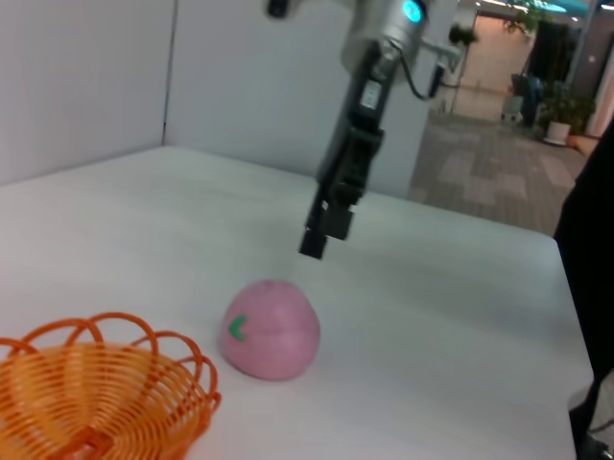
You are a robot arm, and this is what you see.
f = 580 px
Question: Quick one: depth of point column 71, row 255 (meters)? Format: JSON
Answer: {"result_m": 0.498}

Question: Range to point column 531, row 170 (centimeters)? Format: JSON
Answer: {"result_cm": 359.1}

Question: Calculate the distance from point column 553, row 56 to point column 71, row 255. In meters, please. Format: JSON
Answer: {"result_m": 3.984}

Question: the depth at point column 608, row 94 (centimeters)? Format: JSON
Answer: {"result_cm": 382.2}

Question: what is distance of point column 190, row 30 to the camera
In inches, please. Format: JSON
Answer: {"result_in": 33.7}

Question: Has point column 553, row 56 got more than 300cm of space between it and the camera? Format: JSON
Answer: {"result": true}

